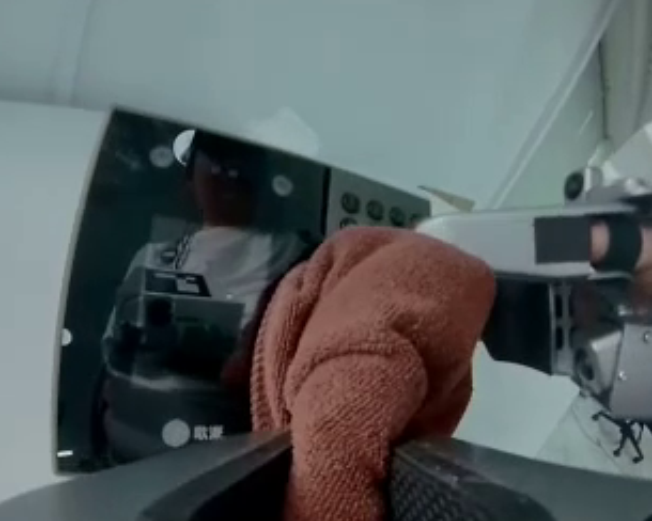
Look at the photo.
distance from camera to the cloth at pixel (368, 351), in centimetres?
8.6 cm

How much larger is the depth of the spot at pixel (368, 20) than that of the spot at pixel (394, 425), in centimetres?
53.8 cm

